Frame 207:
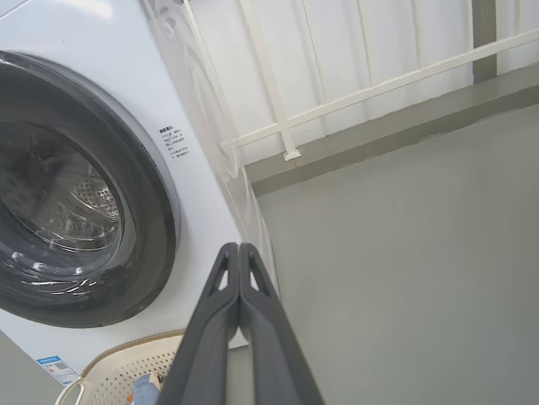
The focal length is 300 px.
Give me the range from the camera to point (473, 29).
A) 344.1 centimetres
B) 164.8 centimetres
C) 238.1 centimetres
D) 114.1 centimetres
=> D
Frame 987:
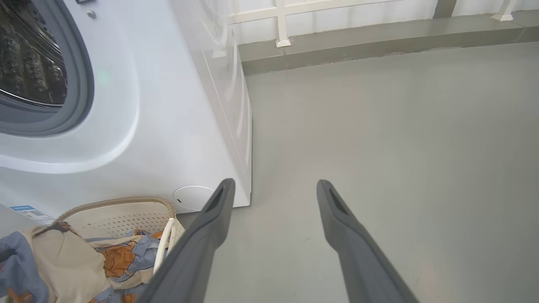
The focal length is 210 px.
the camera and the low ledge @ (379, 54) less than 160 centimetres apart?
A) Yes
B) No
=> A
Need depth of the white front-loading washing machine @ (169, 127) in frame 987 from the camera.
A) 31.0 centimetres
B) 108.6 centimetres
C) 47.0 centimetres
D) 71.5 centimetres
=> A
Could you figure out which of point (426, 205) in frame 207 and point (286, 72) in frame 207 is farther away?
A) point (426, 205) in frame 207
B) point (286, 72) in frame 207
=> B
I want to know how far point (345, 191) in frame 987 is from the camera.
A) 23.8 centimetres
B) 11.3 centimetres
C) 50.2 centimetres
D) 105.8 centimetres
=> C
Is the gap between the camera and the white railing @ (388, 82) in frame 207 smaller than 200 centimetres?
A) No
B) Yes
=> B
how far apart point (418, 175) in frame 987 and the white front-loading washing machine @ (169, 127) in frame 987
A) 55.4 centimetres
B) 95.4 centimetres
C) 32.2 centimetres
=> A
